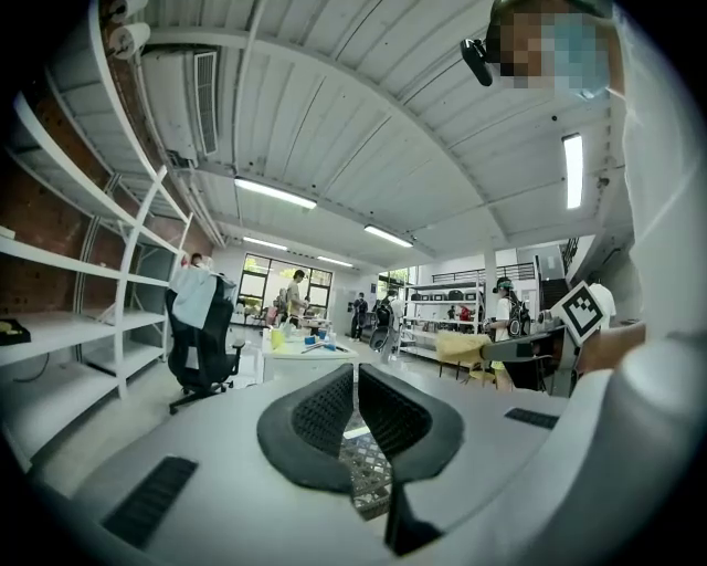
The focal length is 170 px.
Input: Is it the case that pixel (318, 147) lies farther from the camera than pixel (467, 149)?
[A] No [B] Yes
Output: B
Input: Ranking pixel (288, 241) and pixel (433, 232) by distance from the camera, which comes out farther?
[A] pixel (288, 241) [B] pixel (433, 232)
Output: A
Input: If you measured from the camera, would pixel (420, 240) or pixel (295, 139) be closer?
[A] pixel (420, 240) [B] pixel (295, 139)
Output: B
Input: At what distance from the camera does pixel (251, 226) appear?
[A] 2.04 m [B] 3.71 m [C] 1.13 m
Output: B
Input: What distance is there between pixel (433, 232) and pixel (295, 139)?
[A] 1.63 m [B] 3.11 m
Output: B
